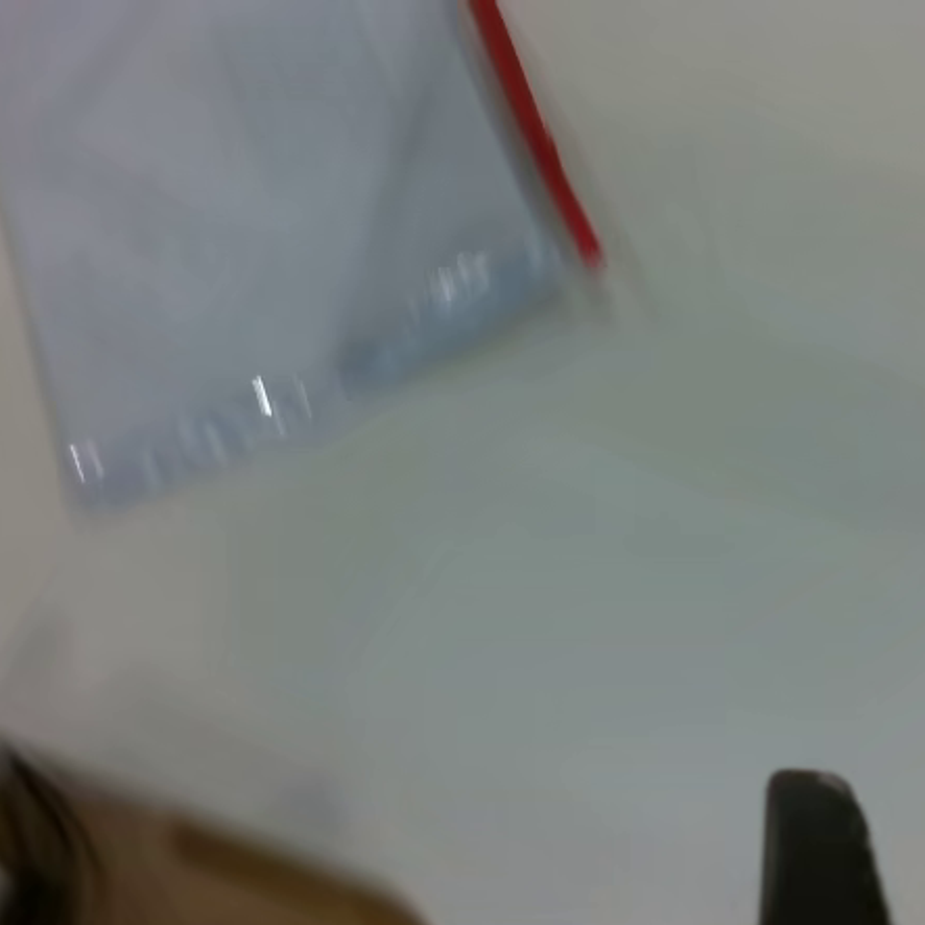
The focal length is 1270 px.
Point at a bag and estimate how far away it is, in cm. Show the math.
Pixel: (259, 228)
Edge pixels: (13, 257), (541, 127)
Size in the image = sqrt((541 - 13)^2 + (257 - 127)^2) = 544 px
Real size: about 23.7 cm
Depth = focal length * real size / size in the image = 1270 * 23.7 / 544 = 55.3 cm
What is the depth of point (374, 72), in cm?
56.6
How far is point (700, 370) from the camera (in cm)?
50.4
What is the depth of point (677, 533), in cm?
48.2
